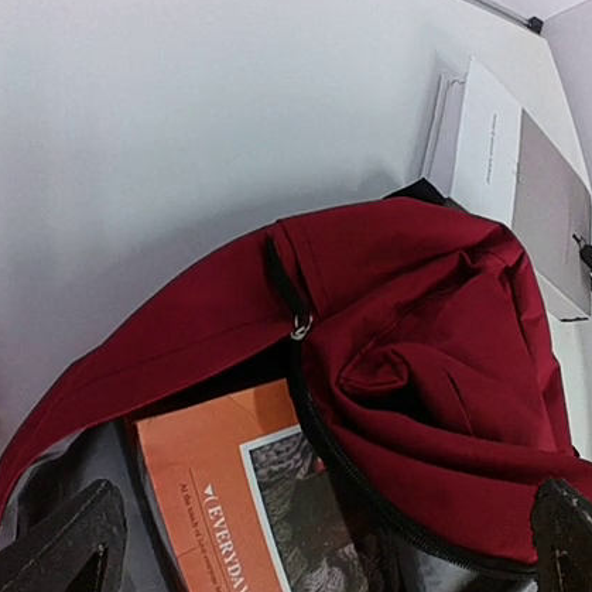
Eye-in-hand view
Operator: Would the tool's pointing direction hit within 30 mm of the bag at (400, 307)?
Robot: No.
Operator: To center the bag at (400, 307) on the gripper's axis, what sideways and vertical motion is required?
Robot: You'd move 39 mm right and 60 mm down.
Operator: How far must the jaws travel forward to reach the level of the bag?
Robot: The bag: 189 mm.
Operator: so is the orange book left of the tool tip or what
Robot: Yes.
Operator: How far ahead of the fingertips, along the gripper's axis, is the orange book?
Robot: Roughly 82 mm ahead of the tips.
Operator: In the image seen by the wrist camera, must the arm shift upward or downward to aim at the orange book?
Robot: Down, toward the orange book.
